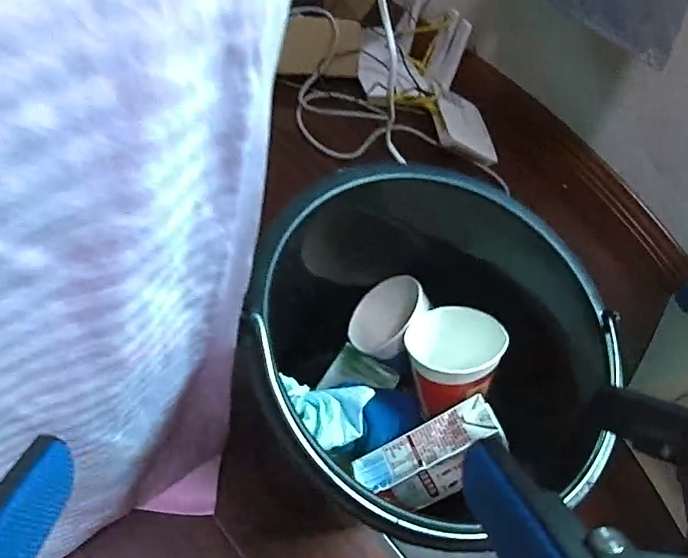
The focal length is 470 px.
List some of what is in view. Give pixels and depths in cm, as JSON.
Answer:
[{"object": "carton", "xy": [427, 452], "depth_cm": 31.0}, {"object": "crumpled light-blue rag", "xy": [327, 406], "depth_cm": 30.0}, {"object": "red cup", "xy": [453, 360], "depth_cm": 32.1}, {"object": "bin", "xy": [438, 184], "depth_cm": 31.4}, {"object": "white cup", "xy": [388, 314], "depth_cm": 37.8}]

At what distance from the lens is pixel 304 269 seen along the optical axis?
312mm

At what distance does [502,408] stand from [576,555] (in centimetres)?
33.1

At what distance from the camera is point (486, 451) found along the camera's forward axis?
102 mm

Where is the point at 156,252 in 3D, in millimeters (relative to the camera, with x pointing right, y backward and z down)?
(-52, -124, -8)

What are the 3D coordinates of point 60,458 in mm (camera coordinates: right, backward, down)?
(-68, -93, 44)

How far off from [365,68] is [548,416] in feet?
2.132

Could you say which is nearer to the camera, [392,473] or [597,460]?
[597,460]

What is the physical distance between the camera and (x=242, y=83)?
4.05 inches

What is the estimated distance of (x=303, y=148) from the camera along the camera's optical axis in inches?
26.03

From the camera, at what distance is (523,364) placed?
0.360m

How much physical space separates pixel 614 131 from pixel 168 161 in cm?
83.5

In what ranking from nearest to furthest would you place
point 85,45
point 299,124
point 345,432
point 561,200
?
point 85,45, point 345,432, point 299,124, point 561,200

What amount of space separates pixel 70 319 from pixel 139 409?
0.095 meters

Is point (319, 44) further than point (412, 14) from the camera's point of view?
No

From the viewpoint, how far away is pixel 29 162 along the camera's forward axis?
0.073 metres

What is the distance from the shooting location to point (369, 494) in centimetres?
19.0

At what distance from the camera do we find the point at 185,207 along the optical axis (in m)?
0.121
